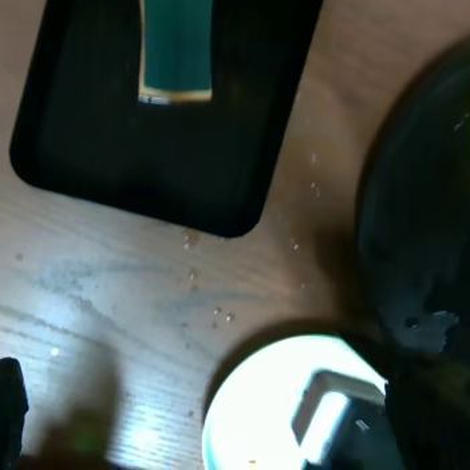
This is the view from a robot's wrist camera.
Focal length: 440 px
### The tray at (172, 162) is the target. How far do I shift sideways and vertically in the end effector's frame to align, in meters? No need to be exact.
The gripper should go 0.03 meters left and 0.03 meters down.

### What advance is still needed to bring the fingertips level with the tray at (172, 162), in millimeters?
Approx. 269 millimeters.

